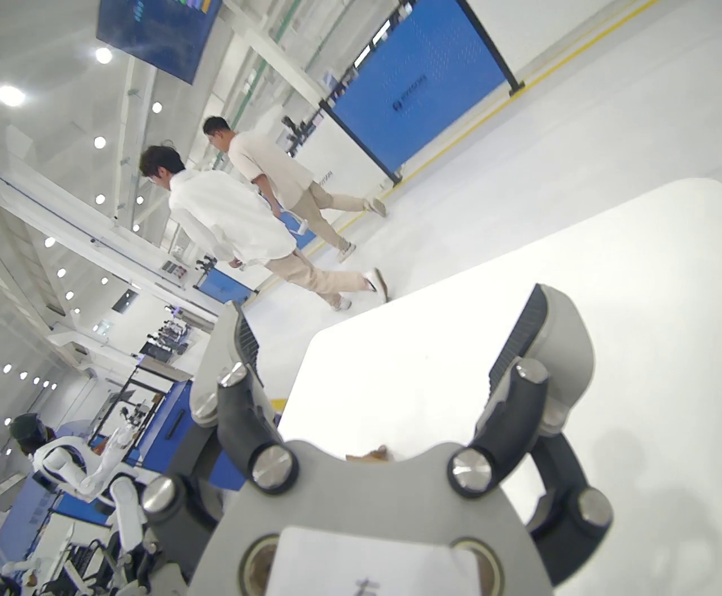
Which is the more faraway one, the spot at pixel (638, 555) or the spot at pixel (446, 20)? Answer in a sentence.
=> From the camera's viewpoint, the farther of the spot at pixel (638, 555) and the spot at pixel (446, 20) is the spot at pixel (446, 20).
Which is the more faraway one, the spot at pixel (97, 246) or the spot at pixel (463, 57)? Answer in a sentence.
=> From the camera's viewpoint, the farther of the spot at pixel (97, 246) and the spot at pixel (463, 57) is the spot at pixel (97, 246).
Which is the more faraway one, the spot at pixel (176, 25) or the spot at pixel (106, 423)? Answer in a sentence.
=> From the camera's viewpoint, the farther of the spot at pixel (176, 25) and the spot at pixel (106, 423) is the spot at pixel (106, 423).
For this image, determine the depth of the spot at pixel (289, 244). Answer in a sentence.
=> The z-distance from the camera to the spot at pixel (289, 244) is 181 centimeters.
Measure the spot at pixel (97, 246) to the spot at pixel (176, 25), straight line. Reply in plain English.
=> Straight-line distance, the spot at pixel (97, 246) to the spot at pixel (176, 25): 402 centimeters.
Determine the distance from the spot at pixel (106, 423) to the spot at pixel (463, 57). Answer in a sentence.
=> The distance from the spot at pixel (106, 423) to the spot at pixel (463, 57) is 571 centimeters.
